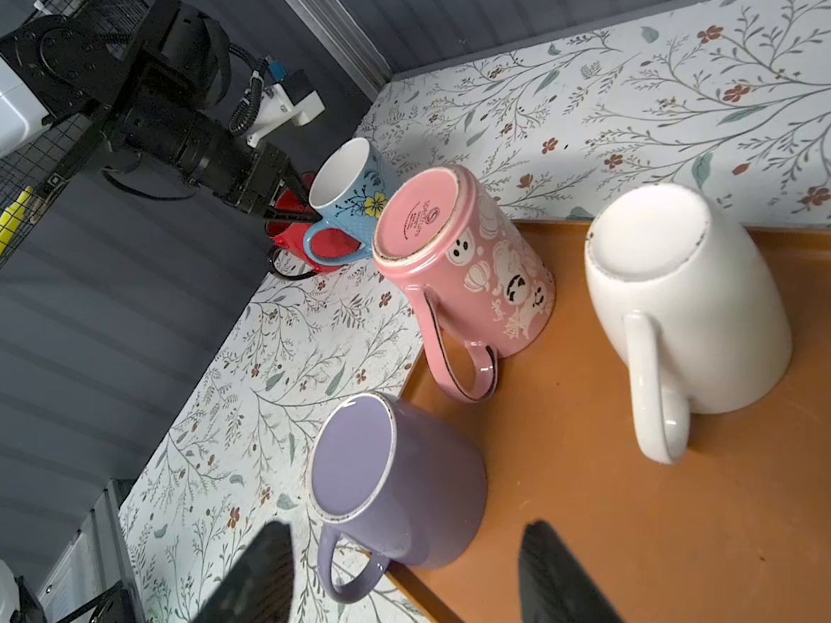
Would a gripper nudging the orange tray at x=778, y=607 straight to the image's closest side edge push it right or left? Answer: right
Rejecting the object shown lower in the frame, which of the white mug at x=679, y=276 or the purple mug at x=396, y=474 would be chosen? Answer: the white mug
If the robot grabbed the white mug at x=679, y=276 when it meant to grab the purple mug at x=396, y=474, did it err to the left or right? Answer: right
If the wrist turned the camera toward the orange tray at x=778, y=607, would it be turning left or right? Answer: right
